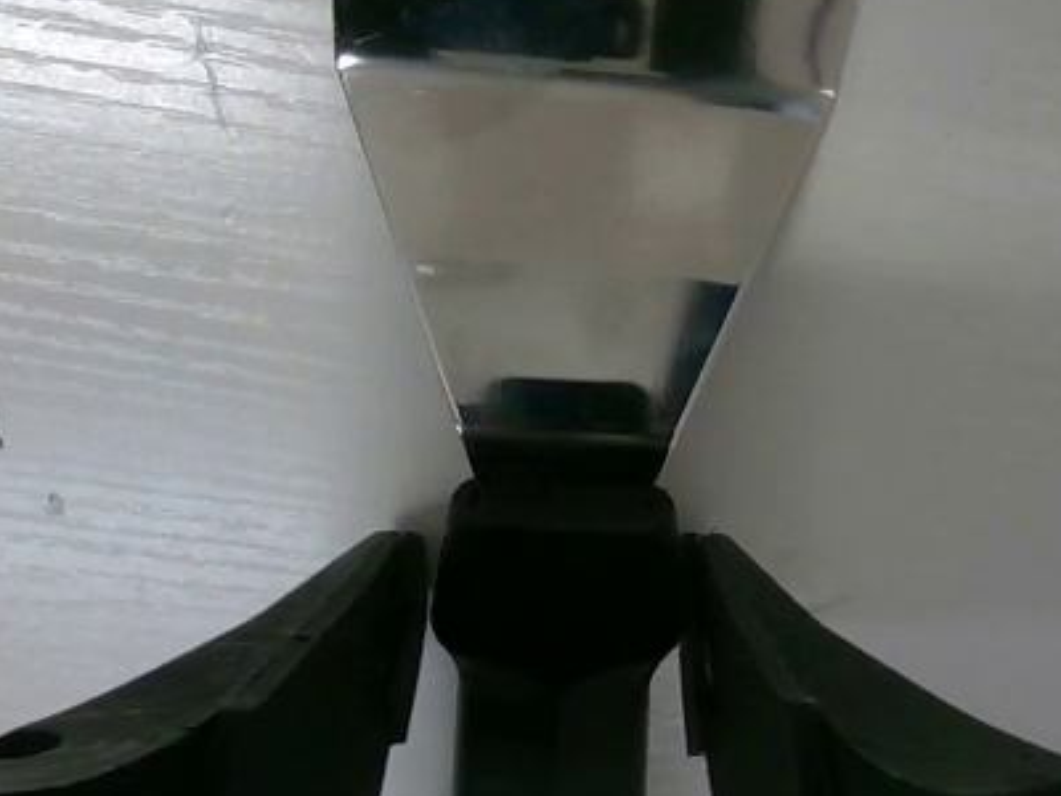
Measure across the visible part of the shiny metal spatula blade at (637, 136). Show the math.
Real size ≈ 5.6 cm
Edge pixels: (362, 136), (818, 136)
Size in pixels = 818 − 362 = 456 px
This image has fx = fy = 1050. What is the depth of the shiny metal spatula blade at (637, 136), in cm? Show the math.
Depth = focal length × real size / size in pixels = 1050 × 5.6 / 456 = 12.9 cm
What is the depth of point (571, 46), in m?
0.121
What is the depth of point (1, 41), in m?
0.124
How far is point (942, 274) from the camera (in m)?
0.138
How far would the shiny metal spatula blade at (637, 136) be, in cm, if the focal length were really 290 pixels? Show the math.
Depth = focal length × real size / size in pixels = 290 × 5.6 / 456 = 3.6 cm
